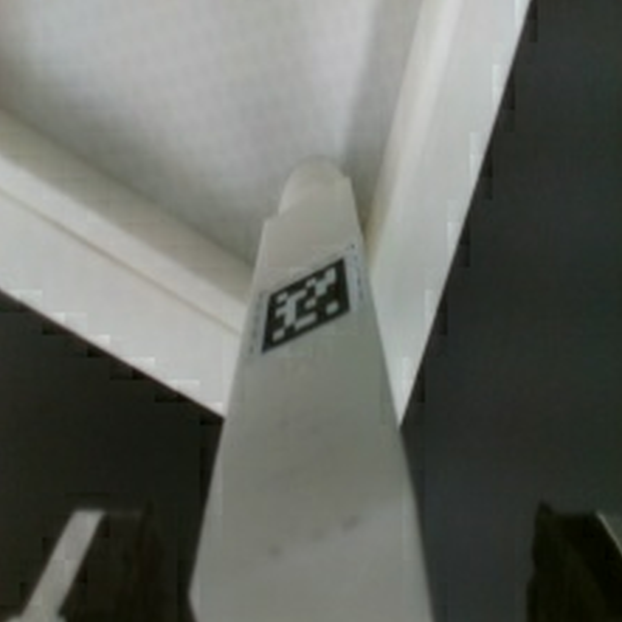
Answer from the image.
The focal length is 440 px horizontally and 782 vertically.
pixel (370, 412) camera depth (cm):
7.0
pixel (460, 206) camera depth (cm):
15.9
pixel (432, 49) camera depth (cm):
14.8
